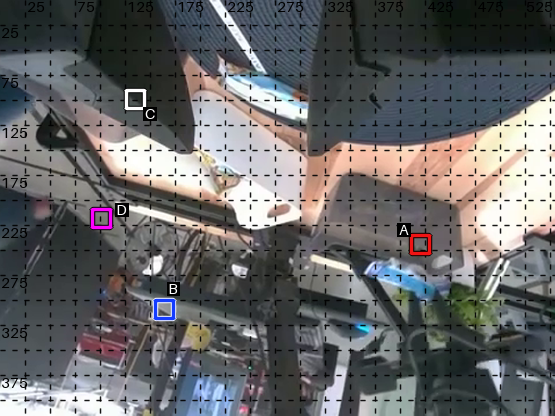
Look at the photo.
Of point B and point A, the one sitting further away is point B.
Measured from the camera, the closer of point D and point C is point C.
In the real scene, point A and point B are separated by 41.6 inches, point to point.
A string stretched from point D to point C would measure 172.6 inches.
